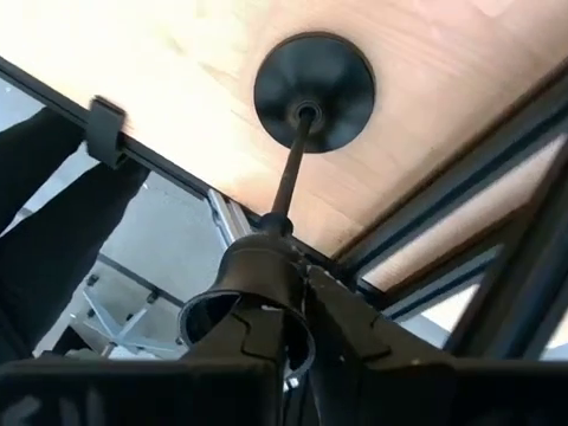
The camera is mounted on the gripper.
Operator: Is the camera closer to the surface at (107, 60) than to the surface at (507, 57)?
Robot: No
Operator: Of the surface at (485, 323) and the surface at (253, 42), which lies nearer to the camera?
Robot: surface at (485, 323)
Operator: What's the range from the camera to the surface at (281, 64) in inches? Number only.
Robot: 7.8
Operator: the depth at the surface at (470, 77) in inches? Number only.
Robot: 7.7
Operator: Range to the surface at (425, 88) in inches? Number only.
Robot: 8.1
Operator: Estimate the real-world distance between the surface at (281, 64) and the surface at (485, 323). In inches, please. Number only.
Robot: 6.1
